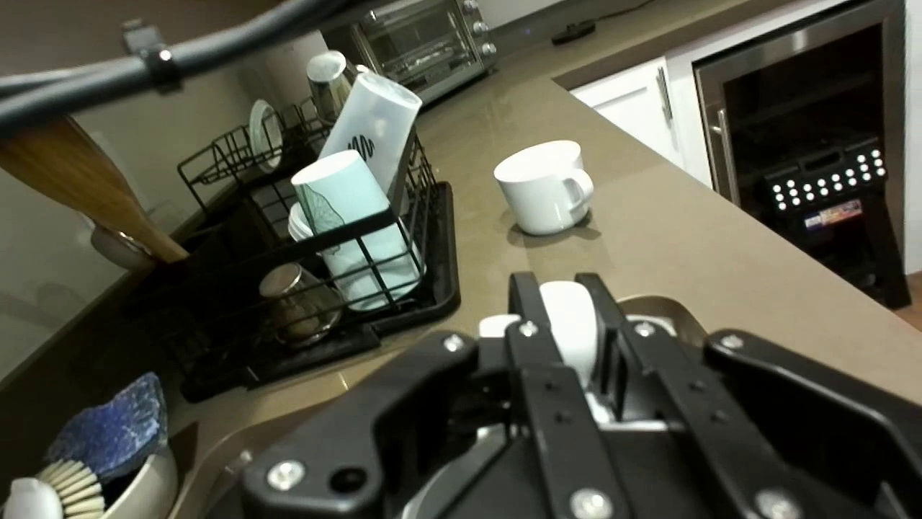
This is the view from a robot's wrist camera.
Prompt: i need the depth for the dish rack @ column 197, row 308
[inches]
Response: 19.1 inches, roughly.

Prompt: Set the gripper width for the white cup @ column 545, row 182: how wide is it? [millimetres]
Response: Somewhere near 86 millimetres.

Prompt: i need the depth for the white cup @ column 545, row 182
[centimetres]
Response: 51.0 centimetres, roughly.

